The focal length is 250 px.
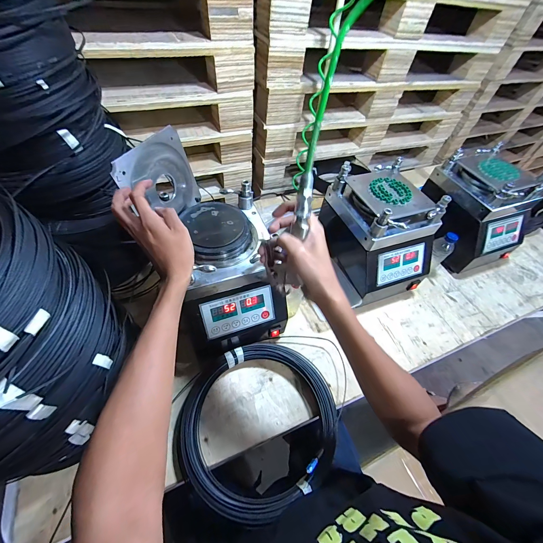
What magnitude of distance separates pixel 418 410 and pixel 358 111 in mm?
1168

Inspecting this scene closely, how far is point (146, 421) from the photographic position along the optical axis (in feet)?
0.87

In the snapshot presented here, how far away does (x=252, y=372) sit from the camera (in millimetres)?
613

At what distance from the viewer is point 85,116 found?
19.82 inches

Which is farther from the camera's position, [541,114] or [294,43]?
[541,114]

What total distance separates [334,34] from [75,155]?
0.75 metres

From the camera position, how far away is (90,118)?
20.33 inches

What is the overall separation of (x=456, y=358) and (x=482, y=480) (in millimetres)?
1639

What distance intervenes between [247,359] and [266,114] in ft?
2.67

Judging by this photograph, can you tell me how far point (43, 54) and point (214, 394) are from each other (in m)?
0.70

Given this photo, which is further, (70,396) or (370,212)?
(370,212)

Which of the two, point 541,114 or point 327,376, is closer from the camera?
point 327,376

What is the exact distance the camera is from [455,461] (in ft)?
0.89

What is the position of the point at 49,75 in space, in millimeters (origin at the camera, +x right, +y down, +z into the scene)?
(-375, -331, 431)

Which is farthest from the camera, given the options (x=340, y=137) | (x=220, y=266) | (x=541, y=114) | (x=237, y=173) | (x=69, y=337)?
(x=541, y=114)

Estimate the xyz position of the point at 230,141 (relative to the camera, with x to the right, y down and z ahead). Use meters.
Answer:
(-0.151, -0.473, 0.926)

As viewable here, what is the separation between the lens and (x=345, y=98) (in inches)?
46.28

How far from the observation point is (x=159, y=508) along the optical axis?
0.787 feet

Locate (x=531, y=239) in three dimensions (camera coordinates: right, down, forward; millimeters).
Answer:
(1057, -131, 1032)

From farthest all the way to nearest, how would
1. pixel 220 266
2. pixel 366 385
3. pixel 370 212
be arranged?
pixel 370 212 > pixel 220 266 > pixel 366 385

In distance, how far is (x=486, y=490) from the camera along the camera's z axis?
0.24m

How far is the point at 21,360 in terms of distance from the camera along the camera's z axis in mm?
271

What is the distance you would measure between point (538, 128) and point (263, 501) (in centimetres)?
260.8
